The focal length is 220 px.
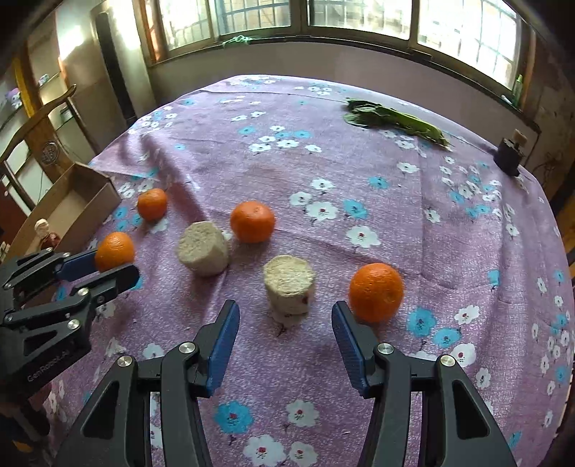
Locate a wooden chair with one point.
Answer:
[39, 119]

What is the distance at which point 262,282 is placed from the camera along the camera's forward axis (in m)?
0.155

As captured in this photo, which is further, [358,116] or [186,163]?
[358,116]

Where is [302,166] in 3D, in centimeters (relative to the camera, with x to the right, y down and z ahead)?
(2.0, -8.8, 22.8)

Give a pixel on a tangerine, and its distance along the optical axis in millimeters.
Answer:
(376, 292), 119 millimeters

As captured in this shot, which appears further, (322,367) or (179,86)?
(179,86)

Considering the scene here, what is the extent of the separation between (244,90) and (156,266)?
1.530 feet

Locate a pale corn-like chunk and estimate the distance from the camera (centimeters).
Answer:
(289, 285), 12.5 centimeters

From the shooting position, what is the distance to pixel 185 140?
0.292 metres

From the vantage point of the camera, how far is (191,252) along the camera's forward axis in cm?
13.9

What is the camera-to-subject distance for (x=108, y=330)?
0.134 meters

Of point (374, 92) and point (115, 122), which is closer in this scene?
point (374, 92)

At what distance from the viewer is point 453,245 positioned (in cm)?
16.4

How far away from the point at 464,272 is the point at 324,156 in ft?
0.637

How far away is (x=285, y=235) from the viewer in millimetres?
178

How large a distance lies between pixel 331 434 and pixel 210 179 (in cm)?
25.5

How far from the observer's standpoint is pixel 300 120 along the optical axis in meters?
0.300

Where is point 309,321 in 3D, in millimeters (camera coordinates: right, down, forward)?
(17, 48, 139)

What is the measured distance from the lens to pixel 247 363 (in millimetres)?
126

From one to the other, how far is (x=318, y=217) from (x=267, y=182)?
0.220 ft
